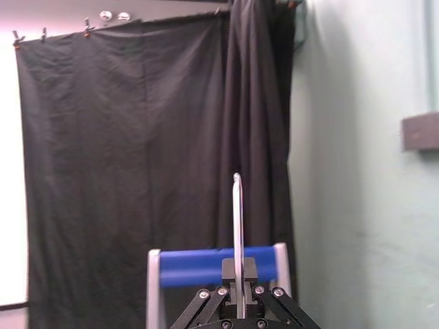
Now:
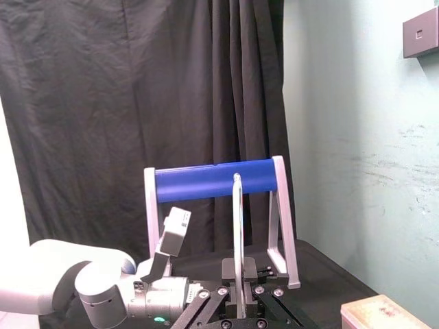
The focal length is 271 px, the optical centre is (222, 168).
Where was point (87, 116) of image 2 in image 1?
[100, 169]
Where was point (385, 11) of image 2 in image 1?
[385, 103]
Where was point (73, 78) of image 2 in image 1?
[92, 134]
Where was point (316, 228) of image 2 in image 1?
[320, 298]
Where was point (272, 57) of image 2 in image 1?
[279, 133]
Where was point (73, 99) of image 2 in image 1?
[89, 152]
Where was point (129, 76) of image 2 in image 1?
[143, 135]
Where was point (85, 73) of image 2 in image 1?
[103, 130]
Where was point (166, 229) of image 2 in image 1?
out of view
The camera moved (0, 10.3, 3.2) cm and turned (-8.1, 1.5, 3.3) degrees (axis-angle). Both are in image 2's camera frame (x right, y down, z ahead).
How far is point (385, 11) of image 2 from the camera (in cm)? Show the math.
Same point in image 1: (385, 103)
Lens distortion: small
Without the rotation = (385, 103) rotated by (8.1, -1.5, -3.3) degrees = (378, 53)
Shift in y = 53 − 11 = 42 px
Pixels from centre = 53 − 168 = -115 px
Depth = (focal length × move down − pixels from centre × move ahead) / shift = (271 × 10.3 − (-115) × 3.2) / 42 = (2791.3 − (-368)) / 42 = 3159.3 / 42 = 75.2 cm
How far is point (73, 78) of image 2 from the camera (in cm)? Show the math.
Same point in image 1: (92, 134)
Lens distortion: small
Without the rotation = (92, 134) rotated by (8.1, -1.5, -3.3) degrees = (77, 102)
Shift in y = 102 − 78 = 24 px
Pixels from centre = 102 − 168 = -66 px
Depth = (focal length × move down − pixels from centre × move ahead) / shift = (271 × 10.3 − (-66) × 3.2) / 24 = (2791.3 − (-211.2)) / 24 = 3002.5 / 24 = 125.1 cm
